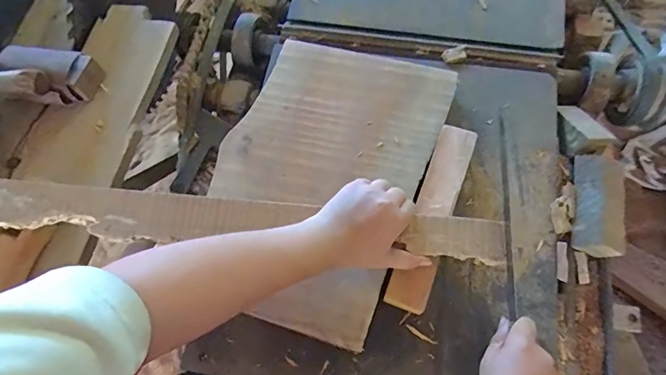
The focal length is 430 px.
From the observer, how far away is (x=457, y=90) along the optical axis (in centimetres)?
57.3

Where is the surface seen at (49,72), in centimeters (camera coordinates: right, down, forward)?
(-34.4, -14.0, 52.3)

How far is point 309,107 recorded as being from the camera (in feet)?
1.818

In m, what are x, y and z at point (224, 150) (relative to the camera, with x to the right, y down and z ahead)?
(-0.136, -0.046, 0.543)

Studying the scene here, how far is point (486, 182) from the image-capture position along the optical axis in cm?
52.8

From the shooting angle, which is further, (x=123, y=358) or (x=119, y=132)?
(x=119, y=132)

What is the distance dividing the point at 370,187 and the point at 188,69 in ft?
1.181

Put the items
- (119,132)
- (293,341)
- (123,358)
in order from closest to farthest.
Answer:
(123,358) → (293,341) → (119,132)

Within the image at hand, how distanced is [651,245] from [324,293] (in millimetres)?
936

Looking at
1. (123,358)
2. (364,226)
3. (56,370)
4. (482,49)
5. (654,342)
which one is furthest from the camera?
(654,342)

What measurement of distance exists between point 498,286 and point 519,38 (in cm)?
35.9

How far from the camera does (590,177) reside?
1.677 ft

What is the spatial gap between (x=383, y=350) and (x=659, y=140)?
1.149 m

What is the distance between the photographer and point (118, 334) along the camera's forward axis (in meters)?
0.240

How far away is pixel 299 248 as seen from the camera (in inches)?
13.96

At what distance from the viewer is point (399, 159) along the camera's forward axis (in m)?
0.518

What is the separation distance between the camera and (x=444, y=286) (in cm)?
48.8

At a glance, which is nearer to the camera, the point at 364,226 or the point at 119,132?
the point at 364,226

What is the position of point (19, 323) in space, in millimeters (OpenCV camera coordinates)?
(-149, 64, 205)

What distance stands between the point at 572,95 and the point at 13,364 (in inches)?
27.67

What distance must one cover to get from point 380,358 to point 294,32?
46.4cm

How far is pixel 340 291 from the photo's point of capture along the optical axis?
1.507 ft

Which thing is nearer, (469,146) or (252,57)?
(469,146)
